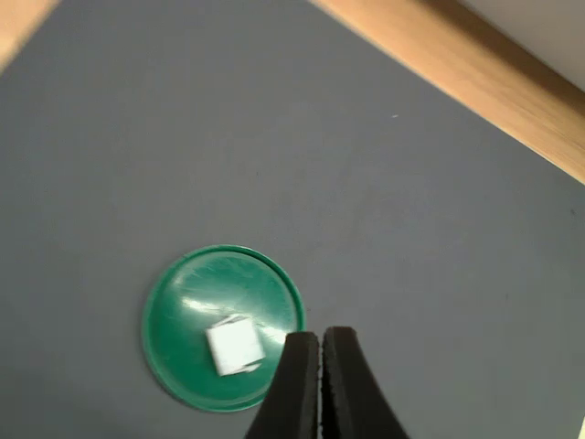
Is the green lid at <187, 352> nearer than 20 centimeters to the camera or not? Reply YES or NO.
NO
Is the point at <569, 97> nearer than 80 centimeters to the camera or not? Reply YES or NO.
YES
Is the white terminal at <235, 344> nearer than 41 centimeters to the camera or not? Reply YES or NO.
YES
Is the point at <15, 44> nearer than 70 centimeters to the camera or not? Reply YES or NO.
YES
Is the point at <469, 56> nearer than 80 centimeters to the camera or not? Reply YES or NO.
YES
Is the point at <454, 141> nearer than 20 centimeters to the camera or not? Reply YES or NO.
NO
